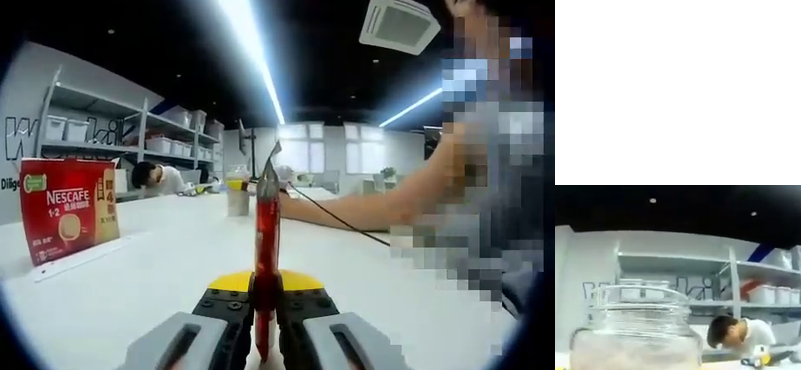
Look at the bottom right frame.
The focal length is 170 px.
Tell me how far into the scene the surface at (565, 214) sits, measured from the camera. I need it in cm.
It's 211.7 centimeters away.
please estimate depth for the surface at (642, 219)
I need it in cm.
Looks like 253.6 centimeters.
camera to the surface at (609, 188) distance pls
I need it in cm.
About 188.3 centimeters from the camera.
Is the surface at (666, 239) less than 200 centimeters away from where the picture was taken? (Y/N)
N
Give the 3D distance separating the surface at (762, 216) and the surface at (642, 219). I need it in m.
Around 1.949 meters, point to point.
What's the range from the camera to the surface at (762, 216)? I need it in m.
It's 2.515 meters away.
